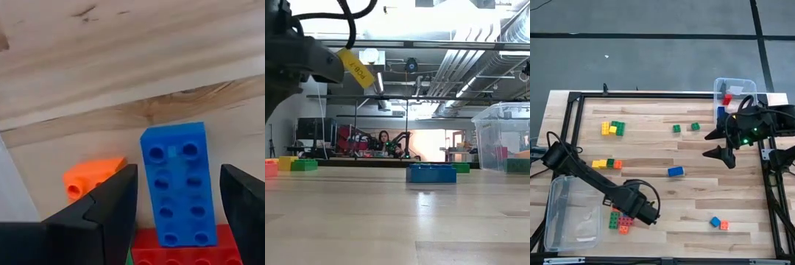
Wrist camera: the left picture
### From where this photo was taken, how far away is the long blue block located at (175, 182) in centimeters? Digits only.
11.8

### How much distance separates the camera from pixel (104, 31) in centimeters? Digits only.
12.9

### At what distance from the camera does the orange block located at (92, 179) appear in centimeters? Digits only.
13.3

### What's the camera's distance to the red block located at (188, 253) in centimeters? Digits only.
13.1

